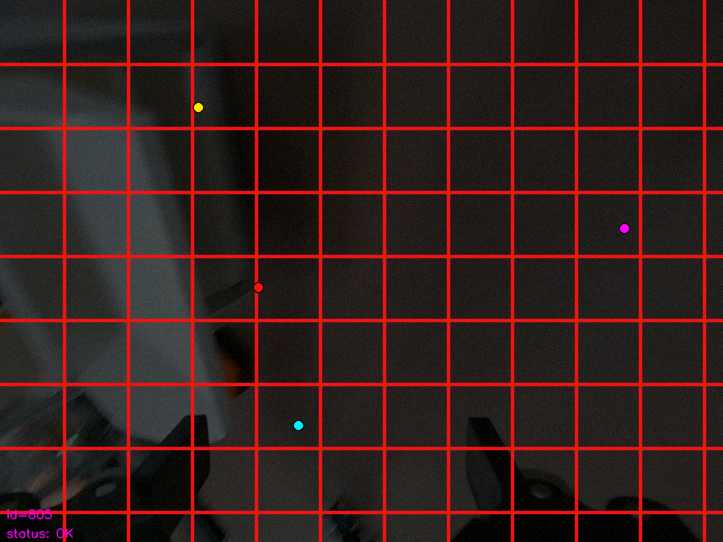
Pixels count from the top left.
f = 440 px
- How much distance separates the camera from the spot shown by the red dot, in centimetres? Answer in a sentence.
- From the viewpoint of this photo, the spot shown by the red dot is 53.4 centimetres away.
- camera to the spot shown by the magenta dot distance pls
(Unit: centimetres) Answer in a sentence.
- The depth of the spot shown by the magenta dot is 23.8 centimetres.
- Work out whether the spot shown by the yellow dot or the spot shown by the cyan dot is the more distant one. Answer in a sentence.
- In terms of distance to the camera, between the spot shown by the yellow dot and the spot shown by the cyan dot the larger belongs to the spot shown by the cyan dot.
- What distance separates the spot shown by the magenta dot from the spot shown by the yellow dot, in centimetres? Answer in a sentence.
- The segment joining the spot shown by the magenta dot and the spot shown by the yellow dot has a length of 37.1 centimetres.
